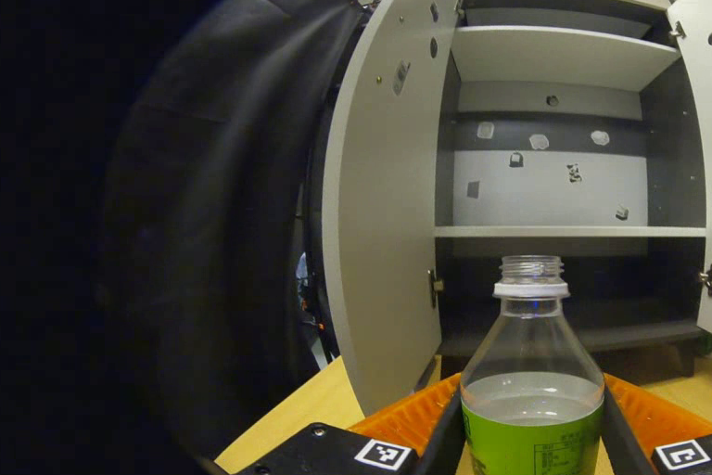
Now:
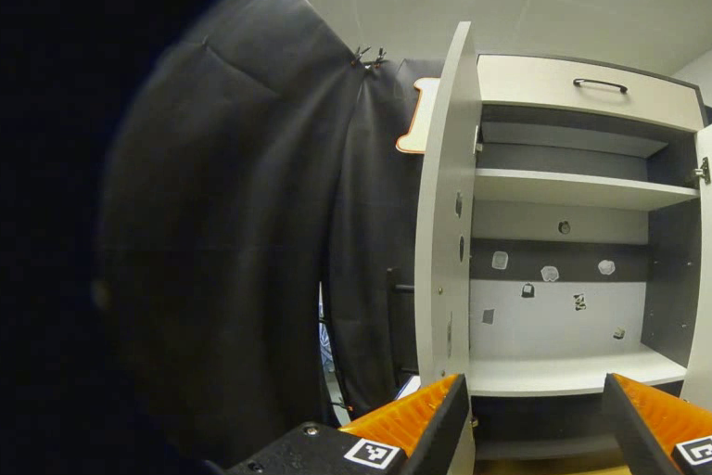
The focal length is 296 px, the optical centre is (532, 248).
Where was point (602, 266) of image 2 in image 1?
[595, 136]
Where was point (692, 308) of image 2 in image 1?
[697, 153]
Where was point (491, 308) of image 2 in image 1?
[476, 180]
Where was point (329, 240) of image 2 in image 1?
[317, 138]
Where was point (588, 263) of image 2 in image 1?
[580, 133]
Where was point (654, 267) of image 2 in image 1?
[652, 138]
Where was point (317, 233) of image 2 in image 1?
[305, 127]
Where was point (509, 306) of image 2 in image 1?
[496, 177]
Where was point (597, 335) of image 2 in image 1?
[598, 213]
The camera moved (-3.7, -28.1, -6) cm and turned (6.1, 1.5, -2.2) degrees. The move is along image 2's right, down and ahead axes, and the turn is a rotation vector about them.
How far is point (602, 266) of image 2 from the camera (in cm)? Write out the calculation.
Match in image 1: (595, 136)
Lens distortion: too large to triangulate
Depth ≈ 76.4 cm
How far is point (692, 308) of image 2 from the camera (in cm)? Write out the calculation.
Match in image 1: (697, 153)
Lens distortion: too large to triangulate
Depth ≈ 54.9 cm
